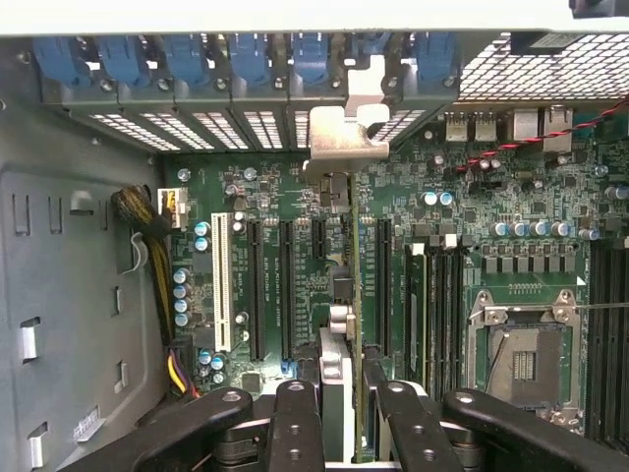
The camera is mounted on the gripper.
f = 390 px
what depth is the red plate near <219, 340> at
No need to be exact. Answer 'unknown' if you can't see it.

unknown

Given 50 cm, is the green motherboard near <491, 211> nearer the camera than that? Answer 'unknown' if you can't see it.

yes

